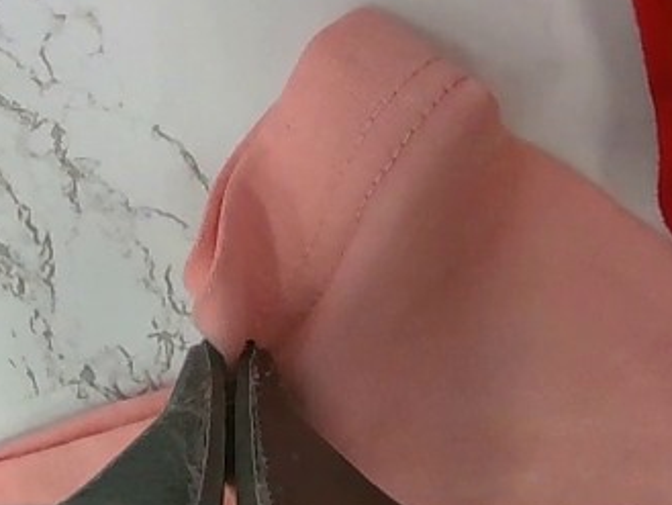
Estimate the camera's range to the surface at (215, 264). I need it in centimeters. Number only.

14.6

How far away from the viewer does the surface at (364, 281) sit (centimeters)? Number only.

14.4

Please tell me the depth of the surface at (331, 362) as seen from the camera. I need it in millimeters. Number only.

147

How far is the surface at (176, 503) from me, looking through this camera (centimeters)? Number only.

7.8

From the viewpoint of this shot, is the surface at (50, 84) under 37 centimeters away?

Yep.

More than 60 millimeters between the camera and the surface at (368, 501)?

Yep.

